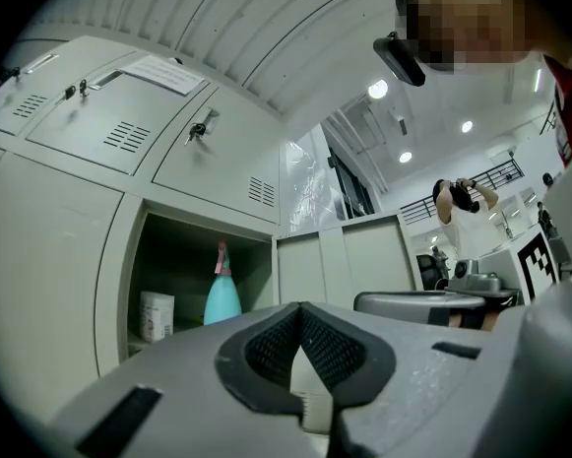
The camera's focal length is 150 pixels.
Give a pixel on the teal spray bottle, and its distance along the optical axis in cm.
<222, 294>, 28.7 centimetres
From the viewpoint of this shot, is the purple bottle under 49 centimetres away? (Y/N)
No purple bottle visible.
